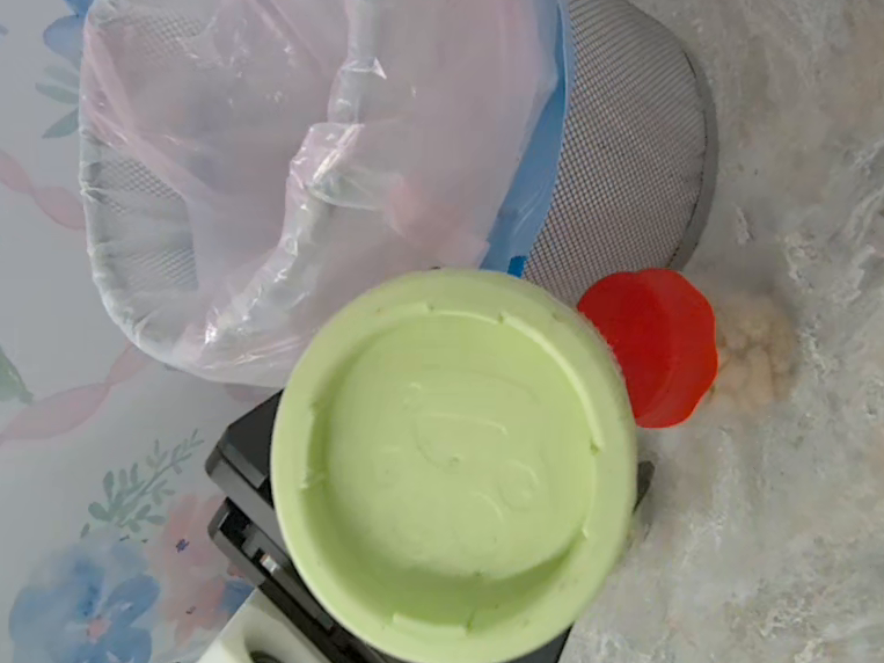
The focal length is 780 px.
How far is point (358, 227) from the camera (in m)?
0.281
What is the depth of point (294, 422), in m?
0.164
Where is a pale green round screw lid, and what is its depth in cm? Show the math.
Location: (458, 439)
Edges: (271, 469), (635, 469)
Size in the image = 635 − 271 = 364 px
Real size ≈ 7.6 cm
Depth = focal length × real size ÷ size in the image = 780 × 7.6 ÷ 364 = 16.3 cm
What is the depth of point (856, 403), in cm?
41.7
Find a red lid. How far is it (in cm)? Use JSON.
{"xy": [651, 314], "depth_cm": 35.7}
